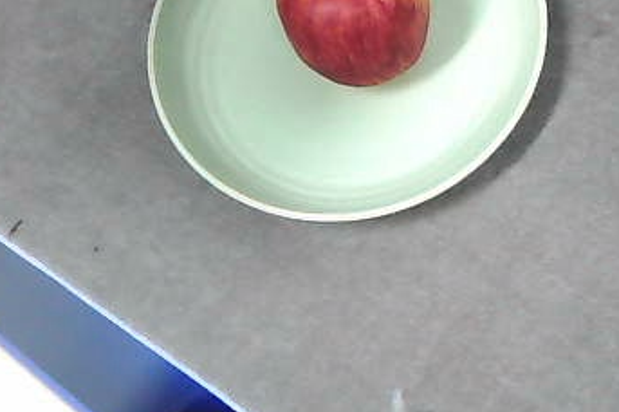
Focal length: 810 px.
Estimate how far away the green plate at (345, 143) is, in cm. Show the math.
Physical size ~ 19.9 cm
Opposite edges: (148, 42), (545, 42)
Size in pixels = 545 - 148 = 397 px
Depth = focal length * physical size / size in pixels = 810 * 19.9 / 397 = 40.6 cm
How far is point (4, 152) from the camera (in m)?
0.437
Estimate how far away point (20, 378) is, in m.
0.401
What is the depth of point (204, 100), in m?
0.420
